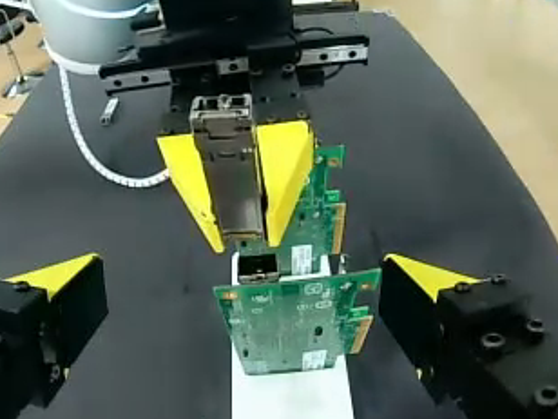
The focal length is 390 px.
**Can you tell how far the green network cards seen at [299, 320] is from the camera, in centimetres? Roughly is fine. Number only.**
17

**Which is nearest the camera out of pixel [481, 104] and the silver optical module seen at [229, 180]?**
silver optical module seen at [229, 180]

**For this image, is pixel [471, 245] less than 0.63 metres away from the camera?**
yes

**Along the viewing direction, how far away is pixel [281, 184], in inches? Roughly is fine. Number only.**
6

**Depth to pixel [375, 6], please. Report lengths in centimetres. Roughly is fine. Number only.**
257

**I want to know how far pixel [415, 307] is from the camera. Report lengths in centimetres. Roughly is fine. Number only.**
9

